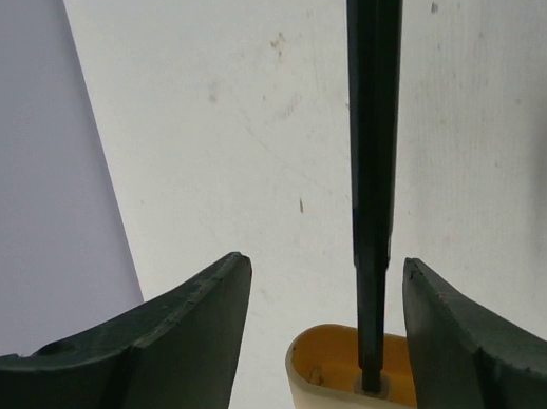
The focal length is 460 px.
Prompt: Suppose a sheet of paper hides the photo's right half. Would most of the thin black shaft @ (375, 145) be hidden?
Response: Yes

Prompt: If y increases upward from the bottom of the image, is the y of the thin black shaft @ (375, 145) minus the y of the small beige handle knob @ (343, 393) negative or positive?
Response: Positive

